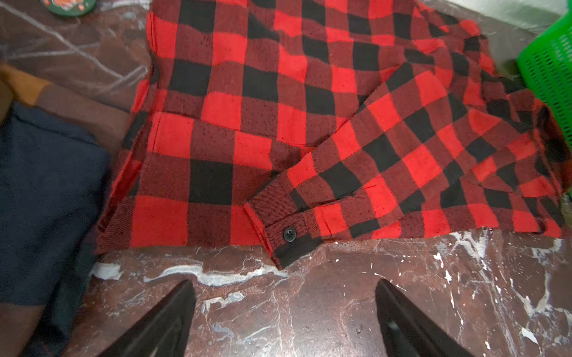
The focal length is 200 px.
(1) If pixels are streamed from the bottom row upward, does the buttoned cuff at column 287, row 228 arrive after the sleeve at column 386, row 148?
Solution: no
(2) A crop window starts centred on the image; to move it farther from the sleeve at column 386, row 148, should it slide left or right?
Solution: left
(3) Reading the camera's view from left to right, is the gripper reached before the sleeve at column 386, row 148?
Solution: yes
